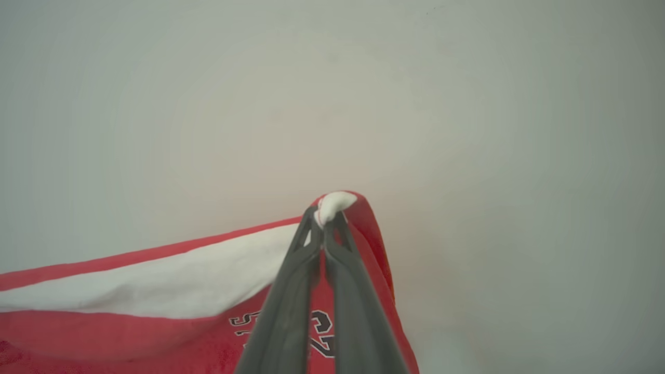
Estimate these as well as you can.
Checking: how far is the point at x=443, y=130 from my camera right now, in inches? Leave out the unit. 10.5
Say how much deeper the point at x=150, y=108 sits than the point at x=576, y=230. Measure in inches. Leave out the unit. 2.3
Work out how far the point at x=322, y=109 is from the camera's viewpoint. Measure in inches. Leave out the unit. 10.8
What distance is the point at x=479, y=171 from the camera at, in inches? Leave out the unit. 10.2
distance camera the point at x=451, y=128
Measure in inches. Leave out the unit. 10.4
What is the distance between the camera and the point at x=242, y=40, in inches? Leave out the unit. 10.2
